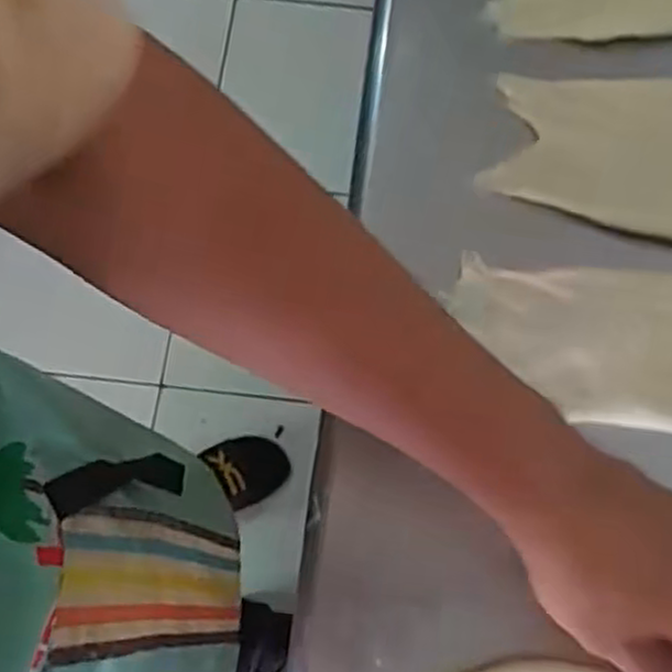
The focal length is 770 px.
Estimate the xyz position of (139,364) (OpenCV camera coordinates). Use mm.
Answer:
(-290, 47, 1200)

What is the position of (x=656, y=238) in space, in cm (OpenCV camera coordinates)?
(17.8, -5.4, 41.6)

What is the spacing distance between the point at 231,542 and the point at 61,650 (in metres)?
0.306

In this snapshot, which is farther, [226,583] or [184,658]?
[226,583]

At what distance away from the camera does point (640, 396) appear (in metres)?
0.376

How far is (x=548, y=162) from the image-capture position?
43.2 cm

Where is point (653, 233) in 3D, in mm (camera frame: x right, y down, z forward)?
(176, -57, 414)

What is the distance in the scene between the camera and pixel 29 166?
24.5cm

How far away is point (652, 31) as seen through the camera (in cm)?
46.3

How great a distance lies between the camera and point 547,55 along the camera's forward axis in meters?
0.465

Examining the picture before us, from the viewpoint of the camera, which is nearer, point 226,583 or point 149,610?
point 149,610

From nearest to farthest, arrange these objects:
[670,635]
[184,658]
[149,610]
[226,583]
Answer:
[670,635]
[149,610]
[184,658]
[226,583]

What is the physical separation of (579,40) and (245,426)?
3.283 feet

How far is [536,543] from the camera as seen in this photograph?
276 mm

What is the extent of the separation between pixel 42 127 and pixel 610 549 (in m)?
0.228

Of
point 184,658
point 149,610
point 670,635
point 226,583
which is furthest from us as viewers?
point 226,583

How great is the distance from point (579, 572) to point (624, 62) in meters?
0.321

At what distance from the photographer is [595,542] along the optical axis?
10.52 inches

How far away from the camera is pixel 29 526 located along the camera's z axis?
0.306 meters

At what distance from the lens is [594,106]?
447 millimetres

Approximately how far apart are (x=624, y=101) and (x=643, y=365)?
0.162 meters

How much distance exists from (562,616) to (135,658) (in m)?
0.318
